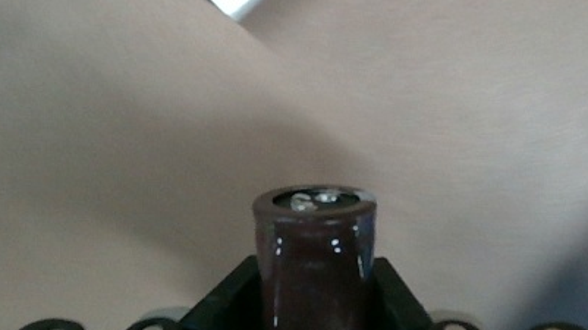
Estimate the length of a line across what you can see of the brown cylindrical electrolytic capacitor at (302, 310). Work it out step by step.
Real size ≈ 2.4 cm
Edges: (263, 310), (368, 310)
Apparent size = 368 − 263 = 105 px
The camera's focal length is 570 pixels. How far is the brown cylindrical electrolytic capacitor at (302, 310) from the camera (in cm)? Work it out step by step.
Depth = focal length × real size / apparent size = 570 × 2.4 / 105 = 13.0 cm
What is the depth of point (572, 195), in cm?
19.4
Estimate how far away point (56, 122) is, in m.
0.172
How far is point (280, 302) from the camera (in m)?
0.126
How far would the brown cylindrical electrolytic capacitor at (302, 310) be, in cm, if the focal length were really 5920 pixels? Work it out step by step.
Depth = focal length × real size / apparent size = 5920 × 2.4 / 105 = 135.3 cm
